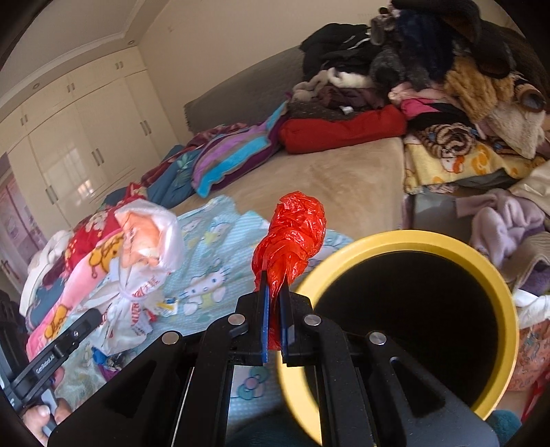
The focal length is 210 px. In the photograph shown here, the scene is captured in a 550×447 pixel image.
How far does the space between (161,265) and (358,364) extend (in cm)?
13.5

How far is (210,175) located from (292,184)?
33.5cm

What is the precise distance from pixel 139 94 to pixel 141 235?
3.286 metres

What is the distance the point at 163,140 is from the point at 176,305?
303.4cm

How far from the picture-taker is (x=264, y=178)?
718mm

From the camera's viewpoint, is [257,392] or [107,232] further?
[107,232]

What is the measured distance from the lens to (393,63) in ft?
1.577

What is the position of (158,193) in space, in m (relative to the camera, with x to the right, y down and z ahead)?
(-0.521, -0.147, 0.851)

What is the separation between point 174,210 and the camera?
846mm

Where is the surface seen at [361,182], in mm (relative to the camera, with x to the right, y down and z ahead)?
(215, -106, 479)

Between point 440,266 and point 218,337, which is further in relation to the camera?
point 440,266

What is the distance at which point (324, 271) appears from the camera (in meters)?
0.236

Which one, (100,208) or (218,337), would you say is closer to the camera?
(218,337)

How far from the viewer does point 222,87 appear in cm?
160.9

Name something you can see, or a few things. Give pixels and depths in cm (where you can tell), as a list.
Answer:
- crumpled red plastic bag (289, 237): 14.2 cm
- round yellow-rimmed bin (495, 282)

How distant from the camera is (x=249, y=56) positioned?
1428 millimetres

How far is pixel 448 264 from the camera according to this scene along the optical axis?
0.659 ft

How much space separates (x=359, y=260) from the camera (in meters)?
0.248
